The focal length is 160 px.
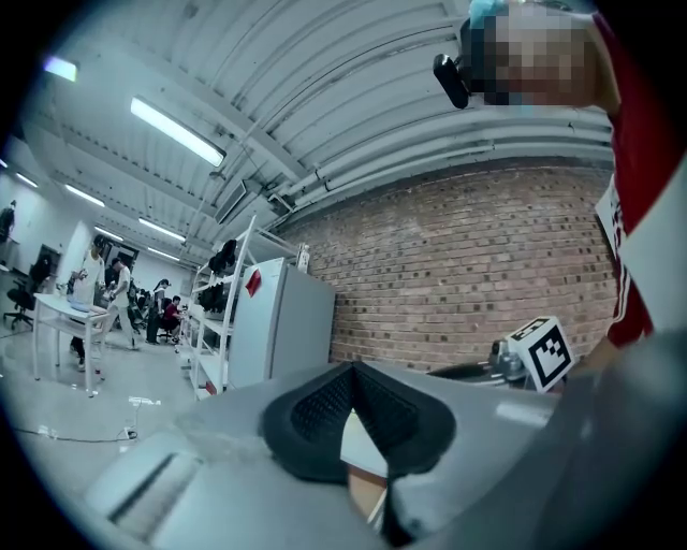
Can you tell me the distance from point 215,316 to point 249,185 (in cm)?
159.7

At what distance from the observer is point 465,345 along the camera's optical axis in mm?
740

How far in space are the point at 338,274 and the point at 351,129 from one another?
1.381m

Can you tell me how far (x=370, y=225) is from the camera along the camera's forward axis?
4.424 ft

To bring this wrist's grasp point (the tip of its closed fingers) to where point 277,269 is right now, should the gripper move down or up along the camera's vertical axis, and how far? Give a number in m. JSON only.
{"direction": "up", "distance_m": 0.100}

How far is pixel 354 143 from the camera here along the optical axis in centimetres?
134.2

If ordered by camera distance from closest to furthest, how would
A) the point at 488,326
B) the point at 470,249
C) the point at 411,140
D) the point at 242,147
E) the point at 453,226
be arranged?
the point at 488,326 → the point at 470,249 → the point at 453,226 → the point at 411,140 → the point at 242,147

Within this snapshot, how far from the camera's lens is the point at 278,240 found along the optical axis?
1.449 meters

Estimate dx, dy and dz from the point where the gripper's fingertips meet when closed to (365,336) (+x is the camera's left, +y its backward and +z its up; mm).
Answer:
(-129, -971, -360)

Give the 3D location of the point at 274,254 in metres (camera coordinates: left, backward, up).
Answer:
(0.750, -1.607, 0.246)

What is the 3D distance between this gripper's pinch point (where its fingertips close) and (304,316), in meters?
0.906

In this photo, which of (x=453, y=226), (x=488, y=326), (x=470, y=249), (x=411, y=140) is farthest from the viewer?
(x=411, y=140)

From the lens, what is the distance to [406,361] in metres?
0.886

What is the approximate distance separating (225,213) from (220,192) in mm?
403

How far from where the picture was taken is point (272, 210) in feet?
6.376

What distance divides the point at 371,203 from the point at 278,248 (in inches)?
38.74

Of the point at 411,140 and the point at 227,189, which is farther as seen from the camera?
the point at 227,189

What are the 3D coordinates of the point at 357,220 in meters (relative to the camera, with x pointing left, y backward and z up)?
(-0.113, -1.445, 0.525)

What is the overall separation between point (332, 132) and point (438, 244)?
4.646 feet

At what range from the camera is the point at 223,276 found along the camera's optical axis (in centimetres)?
148.0

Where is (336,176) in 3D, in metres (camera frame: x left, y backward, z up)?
(0.095, -1.499, 1.035)

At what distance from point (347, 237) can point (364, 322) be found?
0.769 metres

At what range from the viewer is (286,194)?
172.9cm

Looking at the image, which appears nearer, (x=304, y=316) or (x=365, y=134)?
(x=304, y=316)

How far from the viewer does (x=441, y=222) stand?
1.015m

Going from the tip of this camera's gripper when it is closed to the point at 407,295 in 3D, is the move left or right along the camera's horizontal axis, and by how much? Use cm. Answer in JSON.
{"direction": "right", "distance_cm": 39.3}

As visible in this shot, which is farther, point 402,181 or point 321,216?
point 321,216
